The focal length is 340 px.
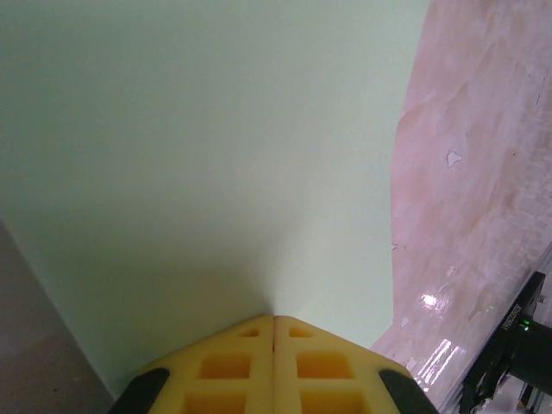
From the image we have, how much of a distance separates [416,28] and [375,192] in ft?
0.17

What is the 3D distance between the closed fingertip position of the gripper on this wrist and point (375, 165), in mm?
59

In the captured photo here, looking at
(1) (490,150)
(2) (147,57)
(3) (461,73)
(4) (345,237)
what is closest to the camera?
(2) (147,57)

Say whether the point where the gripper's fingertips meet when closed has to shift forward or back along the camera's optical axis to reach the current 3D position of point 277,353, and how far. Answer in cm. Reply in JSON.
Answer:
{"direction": "back", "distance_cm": 2.4}

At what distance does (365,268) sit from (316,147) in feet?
0.18

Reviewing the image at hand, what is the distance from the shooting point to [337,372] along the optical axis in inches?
2.84

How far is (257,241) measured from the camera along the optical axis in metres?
0.08

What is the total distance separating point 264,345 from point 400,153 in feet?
0.26

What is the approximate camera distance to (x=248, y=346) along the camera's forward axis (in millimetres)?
73

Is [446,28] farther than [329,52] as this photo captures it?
Yes

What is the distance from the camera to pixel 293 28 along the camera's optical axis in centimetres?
7.1

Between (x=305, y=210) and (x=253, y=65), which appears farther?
(x=305, y=210)

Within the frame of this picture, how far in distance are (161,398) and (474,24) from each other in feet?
0.50

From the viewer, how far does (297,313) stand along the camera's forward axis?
101 mm

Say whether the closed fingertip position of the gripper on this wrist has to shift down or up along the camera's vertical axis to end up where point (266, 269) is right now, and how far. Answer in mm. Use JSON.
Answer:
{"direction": "up", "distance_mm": 19}

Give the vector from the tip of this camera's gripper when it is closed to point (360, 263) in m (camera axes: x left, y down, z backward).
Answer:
(-0.030, -0.016, -0.024)

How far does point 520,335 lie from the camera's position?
340mm

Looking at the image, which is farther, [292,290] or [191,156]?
[292,290]

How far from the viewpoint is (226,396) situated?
59 mm

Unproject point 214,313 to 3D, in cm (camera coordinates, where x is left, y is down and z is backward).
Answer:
(1.3, 2.4, -7.9)

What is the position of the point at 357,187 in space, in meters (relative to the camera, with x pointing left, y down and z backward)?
(-0.027, -0.007, -0.103)

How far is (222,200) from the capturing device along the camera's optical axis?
0.236 ft

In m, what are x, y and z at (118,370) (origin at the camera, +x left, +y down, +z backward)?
(0.030, 0.032, -0.067)

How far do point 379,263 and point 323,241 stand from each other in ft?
0.13

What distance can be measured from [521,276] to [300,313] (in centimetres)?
34.7

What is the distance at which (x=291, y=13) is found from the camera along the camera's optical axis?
70 mm

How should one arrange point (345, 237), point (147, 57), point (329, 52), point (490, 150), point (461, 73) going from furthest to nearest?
point (490, 150) → point (461, 73) → point (345, 237) → point (329, 52) → point (147, 57)
